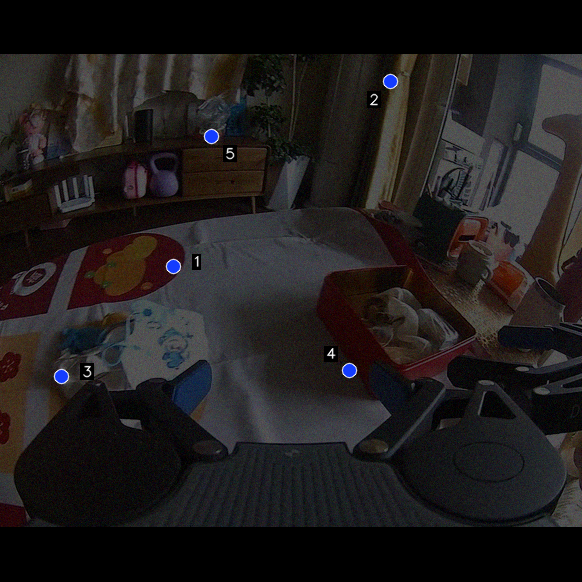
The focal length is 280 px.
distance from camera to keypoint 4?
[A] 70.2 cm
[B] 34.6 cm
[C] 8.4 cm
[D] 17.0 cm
B
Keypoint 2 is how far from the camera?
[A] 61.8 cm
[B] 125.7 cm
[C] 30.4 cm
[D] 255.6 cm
B
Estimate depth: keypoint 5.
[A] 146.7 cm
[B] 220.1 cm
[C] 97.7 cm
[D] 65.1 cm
A
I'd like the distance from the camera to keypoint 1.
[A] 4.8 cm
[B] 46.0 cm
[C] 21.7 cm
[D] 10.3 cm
B
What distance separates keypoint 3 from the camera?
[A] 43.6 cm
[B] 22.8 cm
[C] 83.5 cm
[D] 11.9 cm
B
